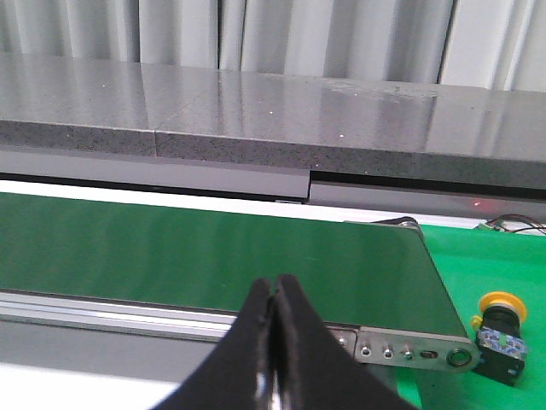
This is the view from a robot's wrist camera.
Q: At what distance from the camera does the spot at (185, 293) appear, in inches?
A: 12.3 in.
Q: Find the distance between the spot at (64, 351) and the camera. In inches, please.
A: 13.5 in.
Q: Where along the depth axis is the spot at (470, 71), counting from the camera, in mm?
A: 1096 mm.
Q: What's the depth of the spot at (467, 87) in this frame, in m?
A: 1.104 m.
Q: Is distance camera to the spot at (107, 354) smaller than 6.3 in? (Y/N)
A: N.
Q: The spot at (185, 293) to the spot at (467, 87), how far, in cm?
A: 104.2 cm.
